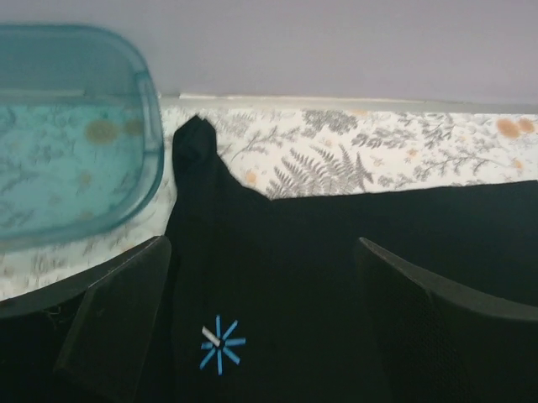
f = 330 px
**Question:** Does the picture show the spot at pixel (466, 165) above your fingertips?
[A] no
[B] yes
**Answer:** [B] yes

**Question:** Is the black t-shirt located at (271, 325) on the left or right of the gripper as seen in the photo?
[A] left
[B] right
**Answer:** [B] right

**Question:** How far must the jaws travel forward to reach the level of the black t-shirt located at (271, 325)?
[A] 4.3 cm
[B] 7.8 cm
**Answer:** [A] 4.3 cm

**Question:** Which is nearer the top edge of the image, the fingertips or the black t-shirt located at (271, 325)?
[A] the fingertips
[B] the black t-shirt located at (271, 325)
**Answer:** [A] the fingertips

